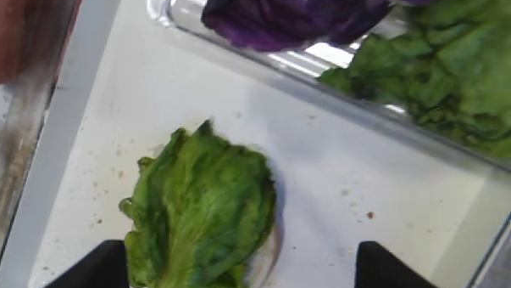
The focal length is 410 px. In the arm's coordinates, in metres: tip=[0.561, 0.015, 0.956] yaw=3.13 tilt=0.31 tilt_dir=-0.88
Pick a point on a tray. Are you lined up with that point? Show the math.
Tray: at (355, 183)
Spot straight below the gripper: (284, 183)
Gap right in the image ≈ 0.041 m
Gap up in the image ≈ 0.001 m
Image right, in the arm's axes = (cos(yaw), sin(yaw)) = (cos(3.13), sin(3.13)) = (-1.000, 0.012)
Image up, in the arm's axes = (-sin(yaw), cos(yaw)) = (-0.012, -1.000)
Move = gap right × image right + gap up × image up = 0.041 × (-1.000, 0.012) + 0.001 × (-0.012, -1.000) = (-0.041, -0.001) m
Goal = tip + move = (0.561, 0.015) + (-0.041, -0.001) = (0.520, 0.014) m
Length of the move = √((-0.041)² + (-0.001)²) = 0.041 m
Lined up (within 0.02 m)? 0.041 ≥ 0.02, so no
